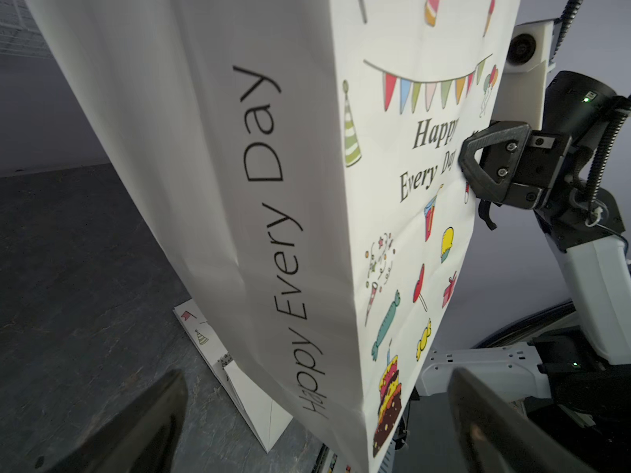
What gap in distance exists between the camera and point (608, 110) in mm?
246

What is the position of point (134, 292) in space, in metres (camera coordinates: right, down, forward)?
(-0.311, 0.090, 0.452)

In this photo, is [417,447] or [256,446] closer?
[256,446]

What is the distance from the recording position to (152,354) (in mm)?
411

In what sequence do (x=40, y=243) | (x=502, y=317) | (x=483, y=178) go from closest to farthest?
(x=483, y=178), (x=40, y=243), (x=502, y=317)

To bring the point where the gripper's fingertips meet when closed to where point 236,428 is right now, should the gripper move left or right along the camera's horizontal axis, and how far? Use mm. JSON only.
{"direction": "left", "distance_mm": 121}

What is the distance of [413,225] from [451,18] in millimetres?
85

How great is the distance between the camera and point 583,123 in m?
0.249

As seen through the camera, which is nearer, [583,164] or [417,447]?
[583,164]

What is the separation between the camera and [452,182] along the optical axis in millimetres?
188

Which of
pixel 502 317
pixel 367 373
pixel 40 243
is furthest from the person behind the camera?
pixel 502 317

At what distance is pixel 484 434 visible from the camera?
0.079 meters

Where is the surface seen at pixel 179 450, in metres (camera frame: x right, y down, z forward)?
(-0.184, 0.271, 0.359)

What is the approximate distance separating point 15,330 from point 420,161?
514 millimetres

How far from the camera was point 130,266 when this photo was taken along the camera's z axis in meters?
0.477

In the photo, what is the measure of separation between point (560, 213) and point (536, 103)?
12.9 cm

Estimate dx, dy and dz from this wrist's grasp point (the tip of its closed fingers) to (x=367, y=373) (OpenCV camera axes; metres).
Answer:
(0.027, 0.014, 0.036)

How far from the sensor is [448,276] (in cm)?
23.3

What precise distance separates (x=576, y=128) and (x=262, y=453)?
54.7cm

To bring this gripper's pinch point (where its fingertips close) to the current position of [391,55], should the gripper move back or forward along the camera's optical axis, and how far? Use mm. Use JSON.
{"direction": "back", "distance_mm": 18}

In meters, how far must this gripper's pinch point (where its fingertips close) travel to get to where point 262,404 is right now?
0.417

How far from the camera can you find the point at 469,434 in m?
0.085

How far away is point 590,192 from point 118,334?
2.018 ft

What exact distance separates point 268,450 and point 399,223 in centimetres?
44.5

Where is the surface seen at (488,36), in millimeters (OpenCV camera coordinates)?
(102, -110, 156)

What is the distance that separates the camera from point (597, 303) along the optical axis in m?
0.325

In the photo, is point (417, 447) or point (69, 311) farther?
point (417, 447)
